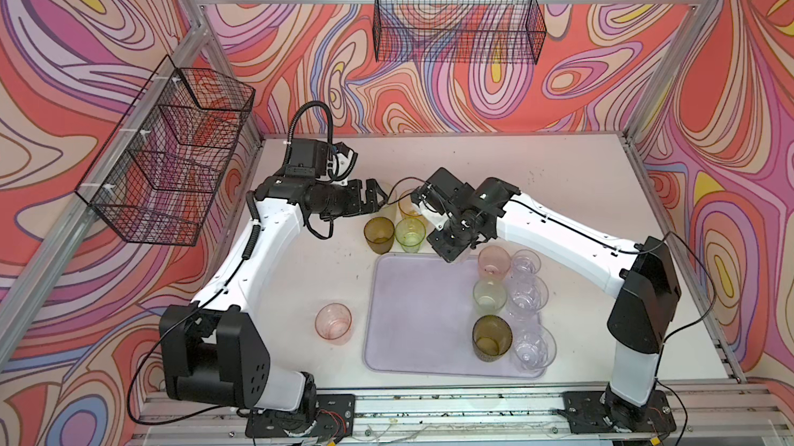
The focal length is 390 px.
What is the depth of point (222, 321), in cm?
41.5
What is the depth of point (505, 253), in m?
0.890
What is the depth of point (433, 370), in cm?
80.5
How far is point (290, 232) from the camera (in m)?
0.557
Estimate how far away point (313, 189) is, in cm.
60.4
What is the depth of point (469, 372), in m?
0.807
